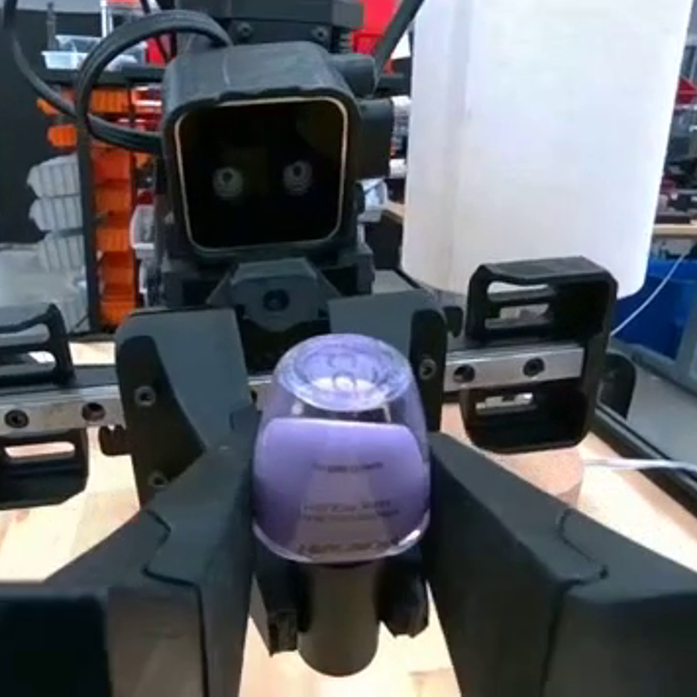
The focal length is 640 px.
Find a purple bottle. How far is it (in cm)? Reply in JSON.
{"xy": [340, 462], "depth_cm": 8.4}
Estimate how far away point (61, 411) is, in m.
0.169
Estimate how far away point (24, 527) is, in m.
0.426
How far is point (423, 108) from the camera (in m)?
0.388
